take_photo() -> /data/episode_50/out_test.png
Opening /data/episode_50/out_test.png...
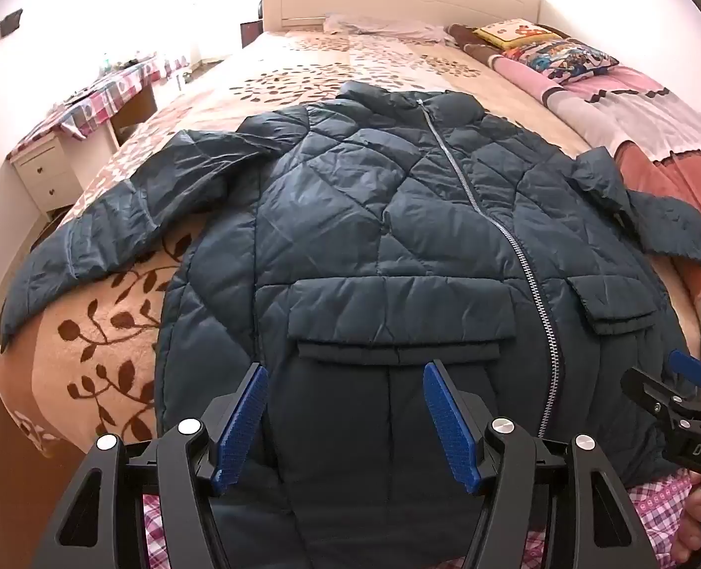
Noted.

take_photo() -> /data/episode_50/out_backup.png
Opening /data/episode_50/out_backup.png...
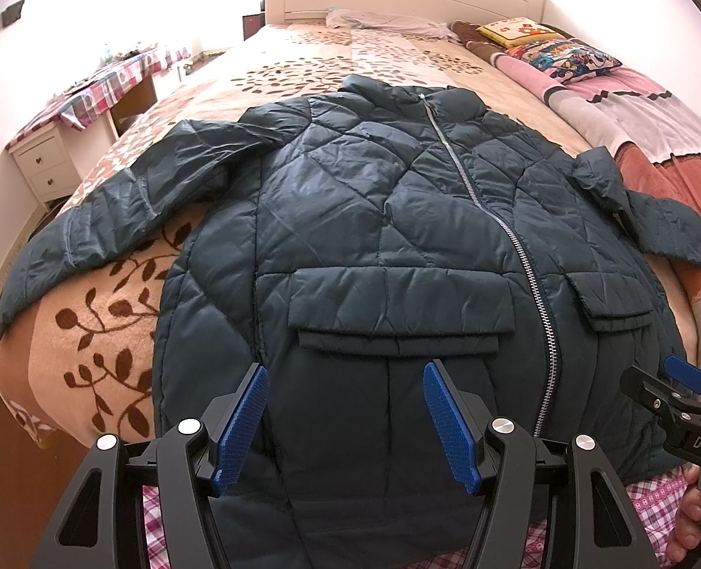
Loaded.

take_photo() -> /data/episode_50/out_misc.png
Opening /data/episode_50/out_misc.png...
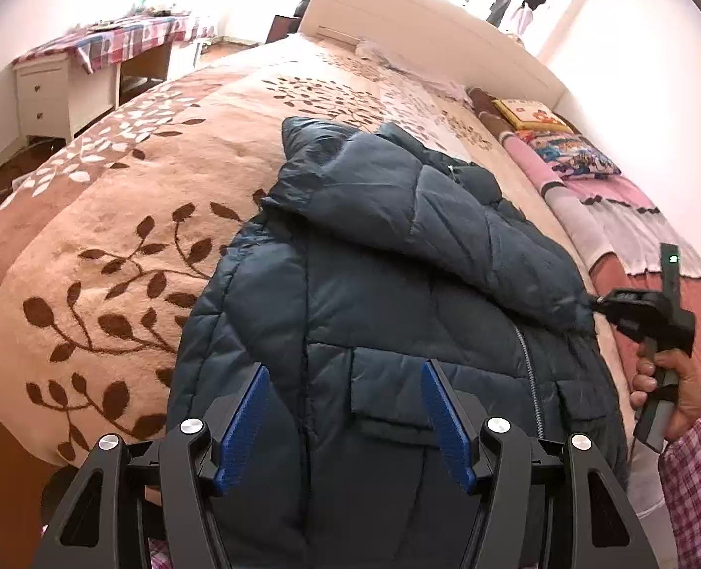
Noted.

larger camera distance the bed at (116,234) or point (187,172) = point (187,172)
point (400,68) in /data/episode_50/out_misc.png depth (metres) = 1.283
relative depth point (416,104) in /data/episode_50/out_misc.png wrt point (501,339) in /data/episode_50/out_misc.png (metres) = 0.645
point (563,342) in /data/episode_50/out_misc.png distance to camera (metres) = 0.283
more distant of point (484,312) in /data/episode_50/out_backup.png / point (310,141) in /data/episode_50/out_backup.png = point (310,141) in /data/episode_50/out_backup.png
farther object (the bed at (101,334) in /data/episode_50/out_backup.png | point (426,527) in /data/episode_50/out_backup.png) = bed at (101,334) in /data/episode_50/out_backup.png
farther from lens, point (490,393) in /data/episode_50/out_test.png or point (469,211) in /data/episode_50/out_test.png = point (469,211) in /data/episode_50/out_test.png
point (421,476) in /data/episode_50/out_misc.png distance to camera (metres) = 0.159
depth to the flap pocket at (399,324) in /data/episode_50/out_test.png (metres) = 0.178
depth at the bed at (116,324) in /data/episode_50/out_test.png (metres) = 0.204
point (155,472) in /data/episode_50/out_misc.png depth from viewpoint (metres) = 0.056
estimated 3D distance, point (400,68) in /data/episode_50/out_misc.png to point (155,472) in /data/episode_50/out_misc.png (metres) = 1.731
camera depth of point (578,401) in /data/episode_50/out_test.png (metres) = 0.169
